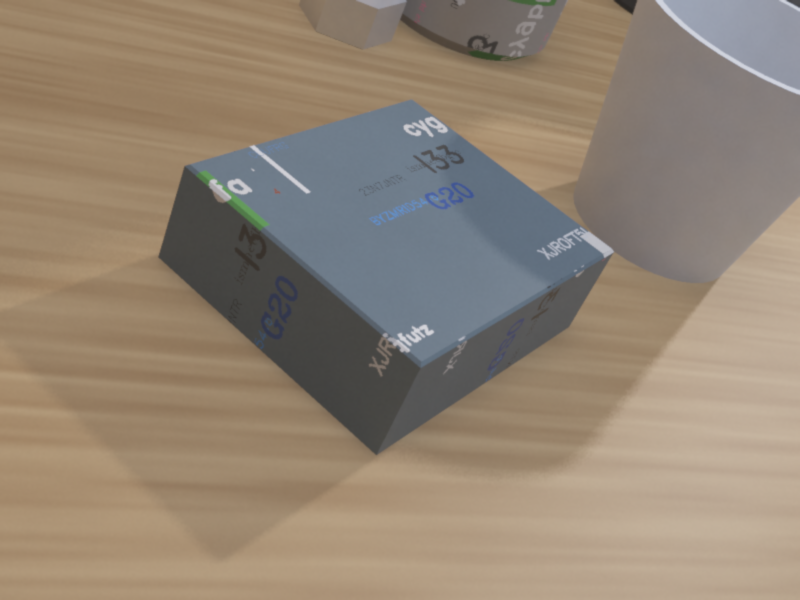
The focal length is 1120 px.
### What distance separates point column 771, row 237 from the camera (cm)? Roughly is fine. Format: JSON
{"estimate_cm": 41}

### Point column 487, row 354 is it farther from camera than point column 96, row 446? Format: JSON
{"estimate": true}

### Find the depth of point column 589, row 131. In cm, please. Roughly is fine. Format: JSON
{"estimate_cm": 43}

### Distance of the box at column 380, row 263 from the lens (cm)? Roughly is fine. Format: JSON
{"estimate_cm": 26}

### How far off is point column 614, row 394 from whoever took this picture (cm)? Roughly is fine. Format: JSON
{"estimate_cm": 30}

### How far is point column 320, row 314 from where the picture was taken (cm)? Roughly is fine. Format: JSON
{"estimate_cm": 25}

### Estimate how far the box at column 380, row 263 lies from point column 469, row 279 in the physical scene. In cm, please. Roughly is fine. Format: JSON
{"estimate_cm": 2}

### Determine whether point column 469, row 279 is located at a distance greater than 40 cm from the camera. Format: JSON
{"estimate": false}

